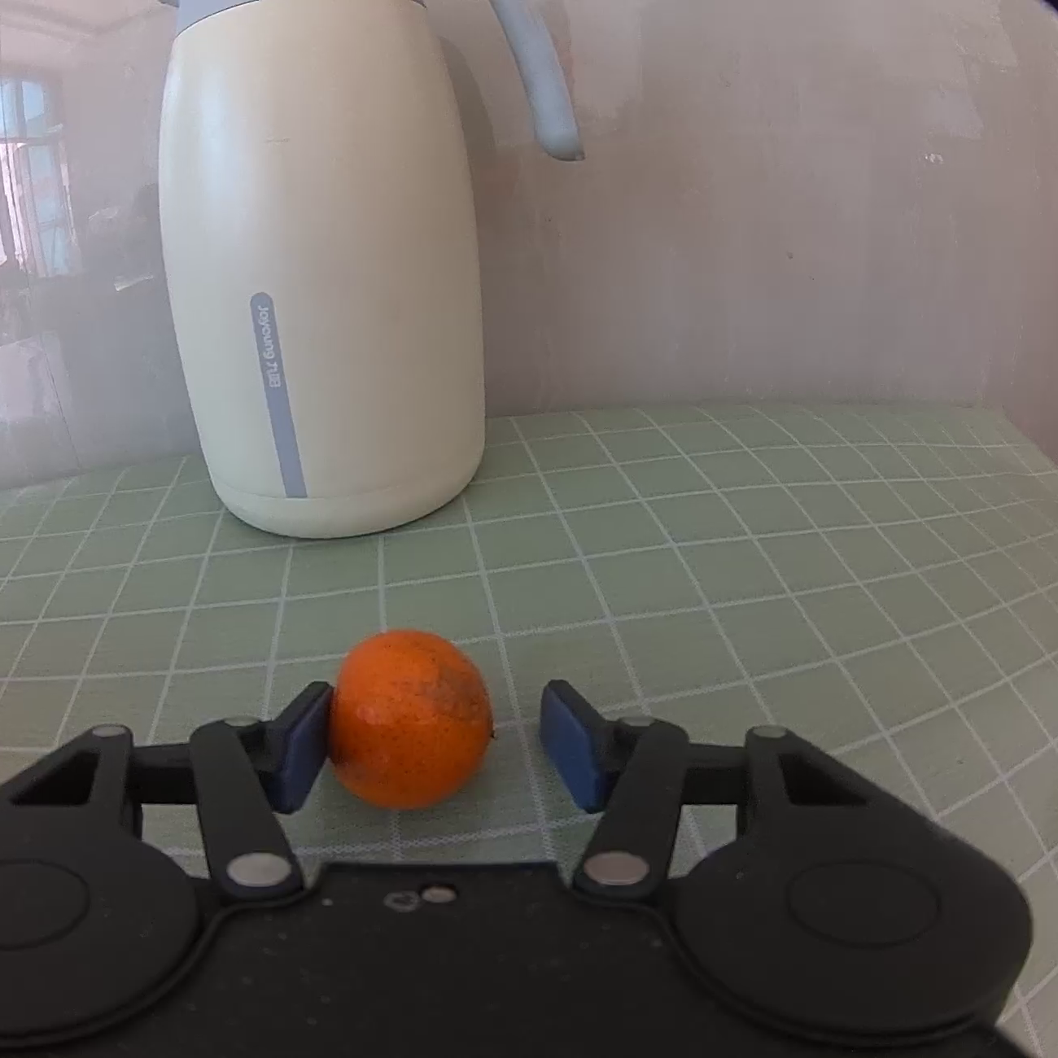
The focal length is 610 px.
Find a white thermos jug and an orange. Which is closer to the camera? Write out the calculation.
White thermos jug: at (321, 225), depth ≈ 17.5 cm
Orange: at (411, 725), depth ≈ 12.3 cm
Depths: 12.3 < 17.5
Closer to the camera: orange
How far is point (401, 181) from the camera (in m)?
0.177
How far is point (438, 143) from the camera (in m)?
0.180
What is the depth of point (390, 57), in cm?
15.3
